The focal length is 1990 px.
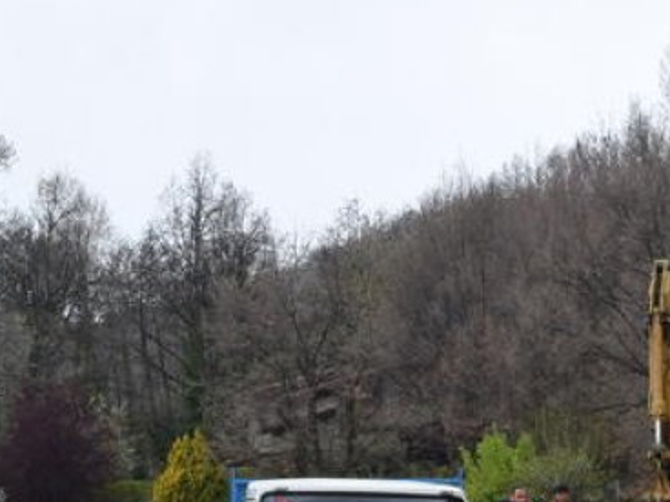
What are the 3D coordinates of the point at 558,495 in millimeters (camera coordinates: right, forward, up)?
(3083, 27447, -3408)

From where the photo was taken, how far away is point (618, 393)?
58.2 m

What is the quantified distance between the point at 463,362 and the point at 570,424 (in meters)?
9.14

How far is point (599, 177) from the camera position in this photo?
69.7 meters

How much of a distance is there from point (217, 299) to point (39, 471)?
390 inches

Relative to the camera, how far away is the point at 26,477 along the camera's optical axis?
80.9 metres

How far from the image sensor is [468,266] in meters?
76.7

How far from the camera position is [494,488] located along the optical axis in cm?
5606

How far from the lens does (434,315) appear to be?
7529 cm

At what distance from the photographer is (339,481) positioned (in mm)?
18208

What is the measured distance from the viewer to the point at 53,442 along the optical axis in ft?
267

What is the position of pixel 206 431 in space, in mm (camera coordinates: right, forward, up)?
(-5036, 79853, -7194)

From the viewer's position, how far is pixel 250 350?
2882 inches

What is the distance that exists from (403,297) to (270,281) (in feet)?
17.3

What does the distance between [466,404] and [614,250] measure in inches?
382

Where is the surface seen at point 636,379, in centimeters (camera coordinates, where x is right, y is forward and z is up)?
(872, 5722, -371)
